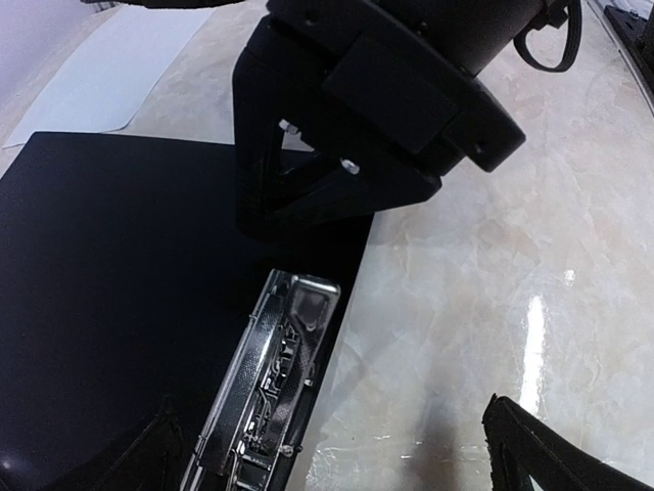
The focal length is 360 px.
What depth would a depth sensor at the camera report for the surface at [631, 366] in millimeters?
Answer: roughly 110 mm
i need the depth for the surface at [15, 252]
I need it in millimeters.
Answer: roughly 183 mm
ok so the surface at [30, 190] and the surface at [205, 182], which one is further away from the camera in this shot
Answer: the surface at [30, 190]
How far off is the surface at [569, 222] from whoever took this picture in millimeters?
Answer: roughly 145 mm
